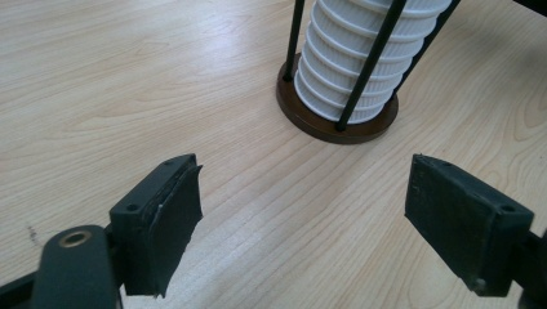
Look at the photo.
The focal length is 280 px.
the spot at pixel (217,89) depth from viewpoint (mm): 239
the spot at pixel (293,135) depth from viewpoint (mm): 223
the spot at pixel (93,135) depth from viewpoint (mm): 198
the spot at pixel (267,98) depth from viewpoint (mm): 241
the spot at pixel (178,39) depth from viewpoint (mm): 269
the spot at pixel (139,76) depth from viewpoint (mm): 236
